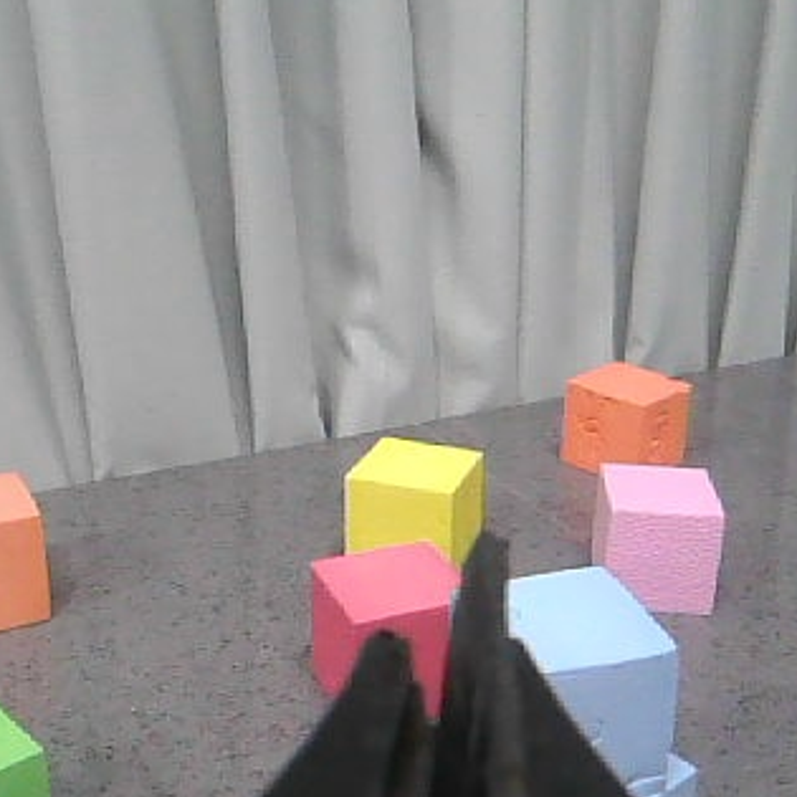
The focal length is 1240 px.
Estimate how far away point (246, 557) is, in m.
0.711
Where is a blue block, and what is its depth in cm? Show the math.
Pixel: (611, 661)
Edges: (546, 574), (671, 746)
Apparent span = √((671 − 546)² + (746 − 574)²) = 213 px
Real span ≈ 7.4 cm
Distance = focal length × real span ÷ apparent span = 1240 × 7.4 ÷ 213 = 43.1 cm
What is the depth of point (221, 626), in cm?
64.1
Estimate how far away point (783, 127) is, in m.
0.981
